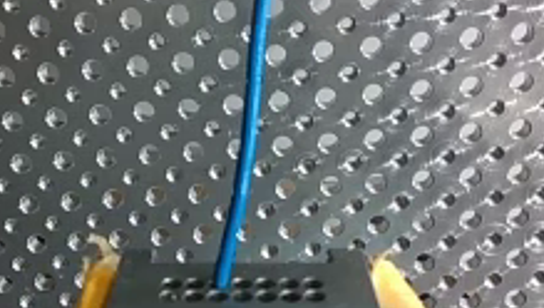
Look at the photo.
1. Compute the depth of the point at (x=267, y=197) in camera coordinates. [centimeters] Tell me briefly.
The camera is 34cm from the point at (x=267, y=197).
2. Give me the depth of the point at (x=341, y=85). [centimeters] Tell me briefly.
Its depth is about 32cm.
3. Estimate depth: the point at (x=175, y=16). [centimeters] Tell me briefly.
I'd estimate 31cm.
